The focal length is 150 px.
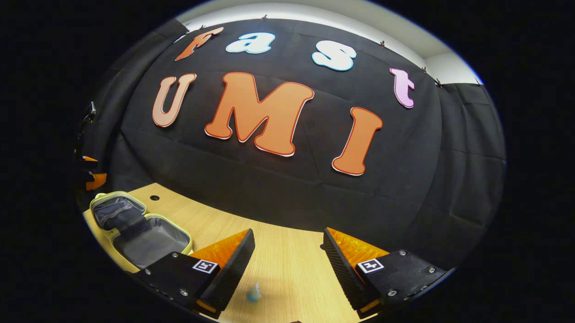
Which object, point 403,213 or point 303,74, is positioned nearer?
point 303,74

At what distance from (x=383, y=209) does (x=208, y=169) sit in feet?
2.716

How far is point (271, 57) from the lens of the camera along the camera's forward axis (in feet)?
1.534

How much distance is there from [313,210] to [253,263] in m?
0.346

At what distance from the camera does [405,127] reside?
0.505 metres

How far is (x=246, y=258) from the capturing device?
0.104 meters

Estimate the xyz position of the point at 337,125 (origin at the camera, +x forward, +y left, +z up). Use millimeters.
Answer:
(503, -183, 150)

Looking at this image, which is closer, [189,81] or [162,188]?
[189,81]

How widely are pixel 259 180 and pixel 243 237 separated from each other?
440mm

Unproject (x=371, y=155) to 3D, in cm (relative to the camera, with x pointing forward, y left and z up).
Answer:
(52.4, -33.9, 3.1)

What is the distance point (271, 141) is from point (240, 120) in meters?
0.141

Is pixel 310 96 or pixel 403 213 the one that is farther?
pixel 403 213

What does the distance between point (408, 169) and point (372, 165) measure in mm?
240

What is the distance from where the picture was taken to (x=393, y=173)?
540 mm

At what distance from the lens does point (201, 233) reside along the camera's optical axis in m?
0.416

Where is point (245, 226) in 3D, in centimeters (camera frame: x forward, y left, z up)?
(55.8, 18.2, -31.8)

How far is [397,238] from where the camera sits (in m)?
0.606

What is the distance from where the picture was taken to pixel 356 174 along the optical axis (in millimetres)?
537

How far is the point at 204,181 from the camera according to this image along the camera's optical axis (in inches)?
22.33

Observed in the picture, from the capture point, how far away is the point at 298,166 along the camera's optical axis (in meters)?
0.532

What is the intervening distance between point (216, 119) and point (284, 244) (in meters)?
0.616
